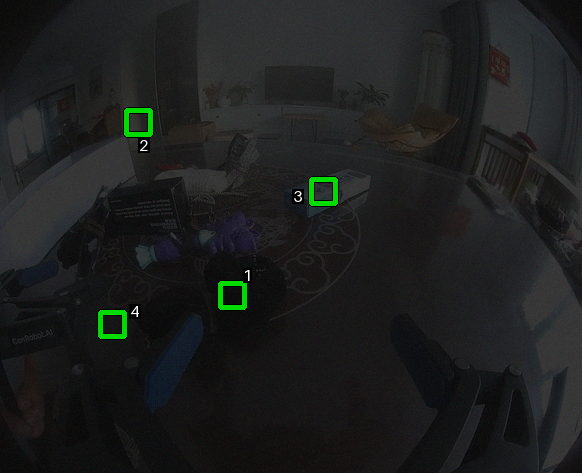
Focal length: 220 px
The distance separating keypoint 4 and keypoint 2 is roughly 192.2 inches.
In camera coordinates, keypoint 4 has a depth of 5.8 inches.
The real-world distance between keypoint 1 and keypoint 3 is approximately 7.2 inches.
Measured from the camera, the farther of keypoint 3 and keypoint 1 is keypoint 3.
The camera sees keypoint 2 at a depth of 121.2 inches.
